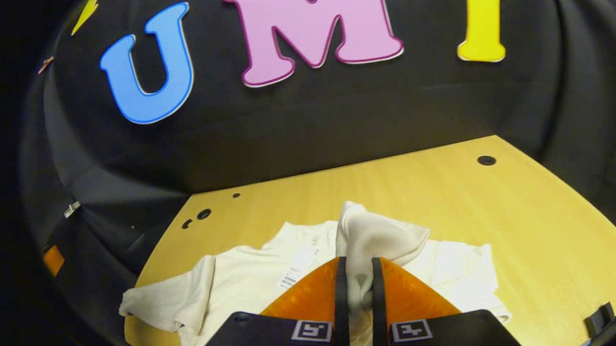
I'd like the distance from the camera to the worktop near [466, 214]. Answer in m. Round it. Format: JSON Answer: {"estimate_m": 0.37}
camera to pixel [247, 264] longer than camera to pixel [475, 163]? Format: JSON Answer: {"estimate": false}
How far back from the lens is pixel [458, 122] (m)? Round it. Format: JSON Answer: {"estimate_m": 0.55}
Find the real distance, not the image one, between the worktop near [466, 214] and pixel [295, 107]. Answer in m. Round it. Format: JSON Answer: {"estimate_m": 0.47}
Depth reading at pixel [408, 302] (m)? Round it. Format: JSON Answer: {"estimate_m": 0.08}
need distance pixel [458, 122] to pixel [214, 215]
Answer in m. Round it. Format: JSON Answer: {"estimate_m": 0.78}
Tell me how far into the scene pixel [214, 215] sits, measured from the camera. Answer in m. Round it. Format: JSON Answer: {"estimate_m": 0.64}
